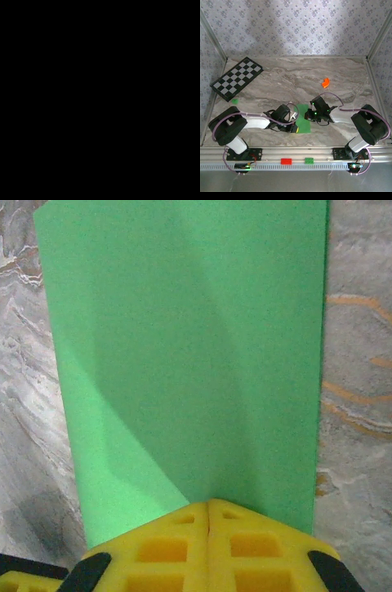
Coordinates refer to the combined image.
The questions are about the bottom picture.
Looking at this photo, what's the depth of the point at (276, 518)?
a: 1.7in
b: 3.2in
b
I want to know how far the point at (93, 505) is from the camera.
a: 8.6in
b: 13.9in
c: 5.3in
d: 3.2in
c
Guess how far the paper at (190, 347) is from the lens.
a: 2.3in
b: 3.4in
b
